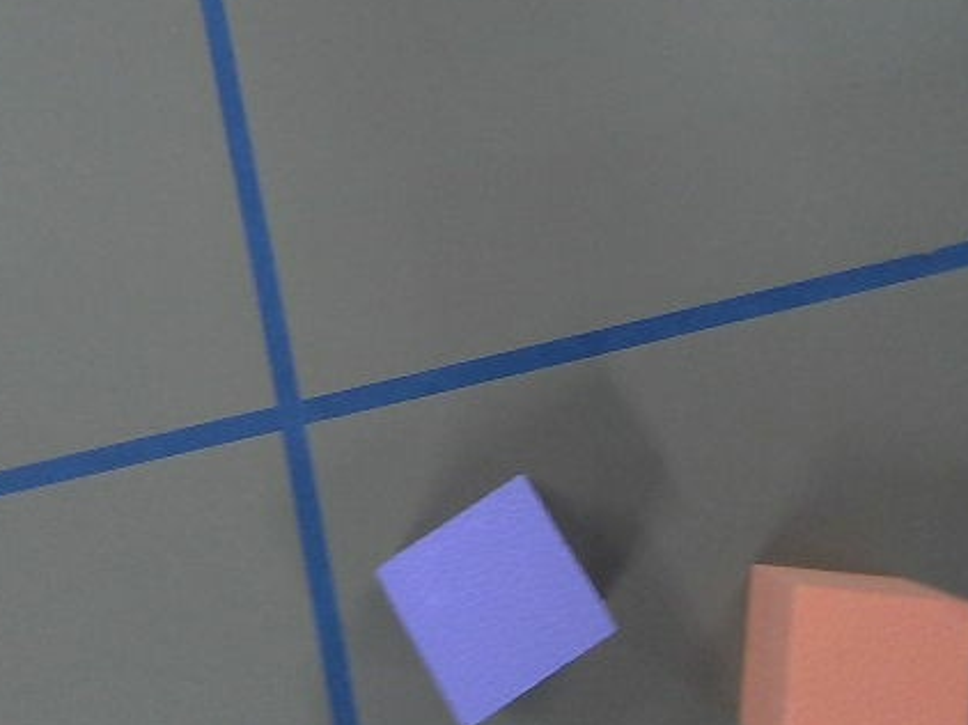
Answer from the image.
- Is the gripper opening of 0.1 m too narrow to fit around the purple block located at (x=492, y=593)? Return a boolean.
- false
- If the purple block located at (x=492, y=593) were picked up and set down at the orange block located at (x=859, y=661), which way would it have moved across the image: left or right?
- right
